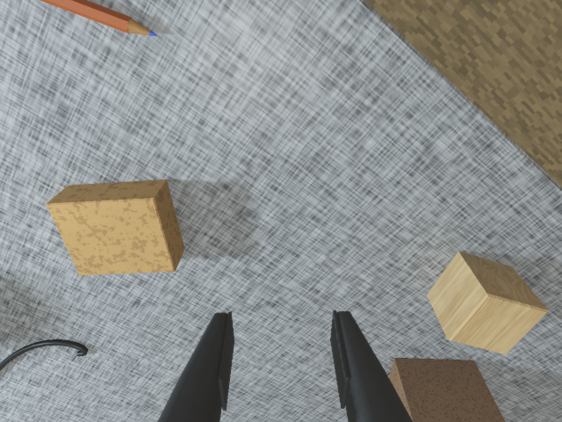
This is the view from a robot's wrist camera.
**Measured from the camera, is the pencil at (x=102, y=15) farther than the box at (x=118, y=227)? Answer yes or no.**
no

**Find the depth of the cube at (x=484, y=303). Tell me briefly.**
Roughly 222 millimetres.

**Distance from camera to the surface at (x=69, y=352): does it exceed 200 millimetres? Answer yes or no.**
yes

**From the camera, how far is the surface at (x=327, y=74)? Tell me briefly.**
The depth is 198 millimetres.

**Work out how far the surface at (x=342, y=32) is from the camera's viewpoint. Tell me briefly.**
The surface at (x=342, y=32) sits about 187 millimetres away.

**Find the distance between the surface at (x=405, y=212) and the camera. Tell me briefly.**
Looks like 242 millimetres.

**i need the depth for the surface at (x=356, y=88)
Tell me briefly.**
It's about 202 millimetres away.

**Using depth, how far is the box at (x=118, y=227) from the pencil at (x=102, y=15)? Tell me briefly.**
It comes to 117 millimetres.

